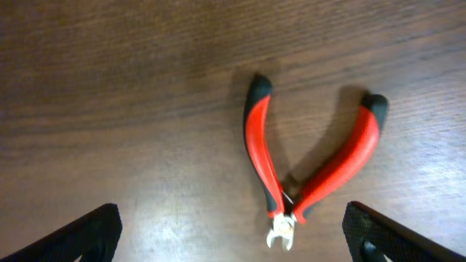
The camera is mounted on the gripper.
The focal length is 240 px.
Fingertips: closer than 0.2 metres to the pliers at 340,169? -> yep
